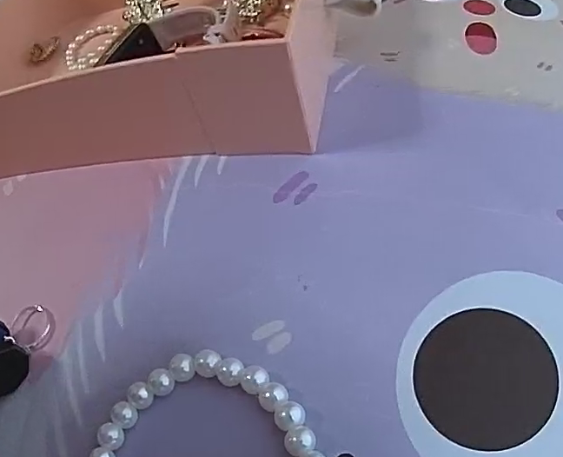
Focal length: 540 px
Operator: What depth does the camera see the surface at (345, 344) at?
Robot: approximately 145 millimetres
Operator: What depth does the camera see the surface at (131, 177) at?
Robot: approximately 202 millimetres
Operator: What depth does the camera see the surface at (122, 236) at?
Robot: approximately 186 millimetres
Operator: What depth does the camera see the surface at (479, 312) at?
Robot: approximately 143 millimetres
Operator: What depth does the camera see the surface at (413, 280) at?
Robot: approximately 153 millimetres
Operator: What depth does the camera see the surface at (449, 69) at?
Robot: approximately 205 millimetres
